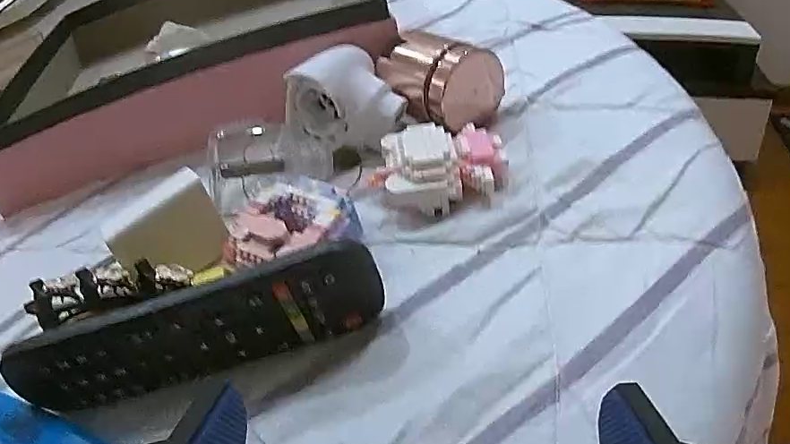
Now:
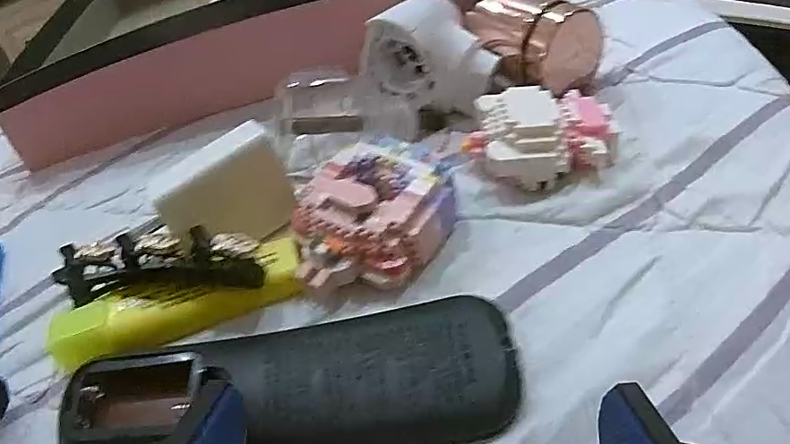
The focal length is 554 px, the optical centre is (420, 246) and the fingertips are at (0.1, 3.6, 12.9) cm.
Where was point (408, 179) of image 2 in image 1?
[315, 213]
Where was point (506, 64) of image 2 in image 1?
[412, 104]
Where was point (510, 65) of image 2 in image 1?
[416, 105]
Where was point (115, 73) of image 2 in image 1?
[73, 127]
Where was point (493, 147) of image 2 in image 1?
[391, 180]
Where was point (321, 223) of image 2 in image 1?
[243, 253]
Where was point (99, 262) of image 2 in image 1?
[64, 294]
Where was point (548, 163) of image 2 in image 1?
[440, 192]
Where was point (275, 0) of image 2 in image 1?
[211, 56]
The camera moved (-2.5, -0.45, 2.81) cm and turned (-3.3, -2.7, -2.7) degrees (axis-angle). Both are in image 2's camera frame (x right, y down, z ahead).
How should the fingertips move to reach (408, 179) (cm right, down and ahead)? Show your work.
In image 1: (315, 213)
Lens distortion: small
Without the rotation = (315, 213) rotated by (3.3, 2.7, 2.7) degrees = (344, 177)
Parallax in x = 344 − 408 = -64 px
Pixels from centre = 344 − 420 = -76 px
Depth = (focal length × move right − pixels from centre × move ahead) / parallax = (554 × (-2.5) − (-76) × 2.81) / (-64) = (-1385 − (-213.56)) / (-64) = -1171.44 / (-64) = 18.3 cm
Right of the camera = (x − centre x) × depth / focal length = (408 − 420) × 18.3 / 554 = -0.4 cm
Down from the camera = (y − centre y) × depth / focal length = (179 − 246) × 18.3 / 554 = -2.2 cm
From the fingertips = (right, down, depth) − fingertips = (-0.4, -2.2, 18.3) − (0.1, 3.6, 12.9) = (-0.5, -5.8, 5.4) cm
Between the fingers? no
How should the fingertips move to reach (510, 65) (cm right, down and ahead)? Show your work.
In image 1: (416, 105)
Lens distortion: too large to triangulate
Estimated depth ≈ 22.1 cm
Right of the camera ≈ 3.8 cm
Down from the camera ≈ -7.6 cm
From the fingertips = (right, down, depth) − fingertips = (3.8, -7.6, 22.1) − (0.1, 3.6, 12.9) = (3.7, -11.2, 9.2) cm
Between the fingers? no
